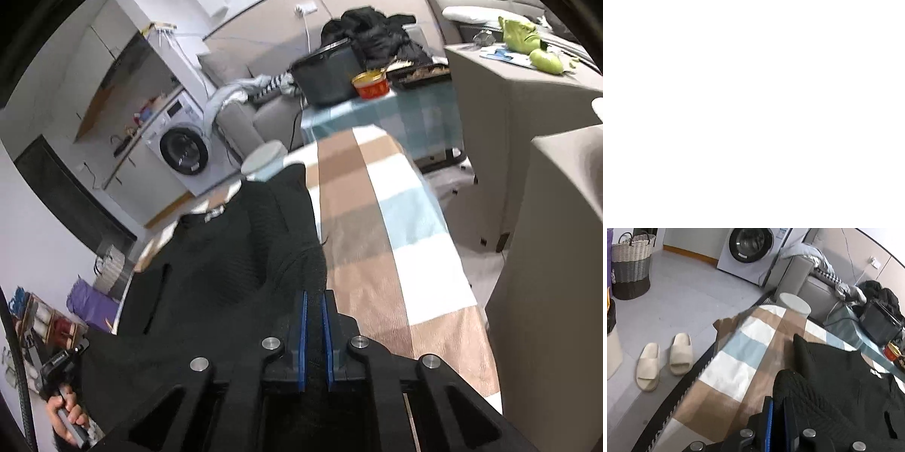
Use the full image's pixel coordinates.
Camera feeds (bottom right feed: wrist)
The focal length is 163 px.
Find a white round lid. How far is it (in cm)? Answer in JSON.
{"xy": [795, 303], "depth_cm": 149.1}
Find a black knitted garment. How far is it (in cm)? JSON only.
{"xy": [848, 378], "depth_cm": 37.0}
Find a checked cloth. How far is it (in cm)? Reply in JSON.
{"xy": [735, 362], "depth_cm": 27.3}
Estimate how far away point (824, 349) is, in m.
0.403
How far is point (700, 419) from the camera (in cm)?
18.5
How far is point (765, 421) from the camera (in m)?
0.090
